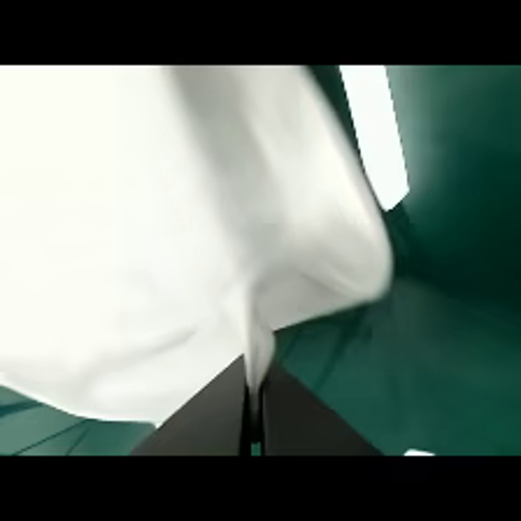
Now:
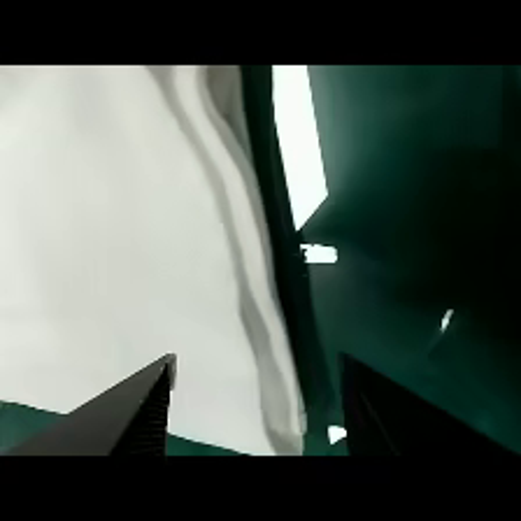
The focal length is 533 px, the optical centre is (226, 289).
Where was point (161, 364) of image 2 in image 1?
on the gripper
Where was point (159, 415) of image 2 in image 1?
on the gripper
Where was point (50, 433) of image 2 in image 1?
on the gripper
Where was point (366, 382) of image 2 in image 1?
on the gripper
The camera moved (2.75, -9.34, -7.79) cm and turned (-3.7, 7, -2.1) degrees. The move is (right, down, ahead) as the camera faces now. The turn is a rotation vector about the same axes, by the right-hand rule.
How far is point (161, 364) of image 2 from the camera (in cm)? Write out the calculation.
Match in image 1: it moves with the camera, so can't triangulate
Estimated depth: about 15.8 cm
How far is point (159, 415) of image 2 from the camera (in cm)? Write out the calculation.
Match in image 1: it moves with the camera, so can't triangulate
Estimated depth: about 14.9 cm
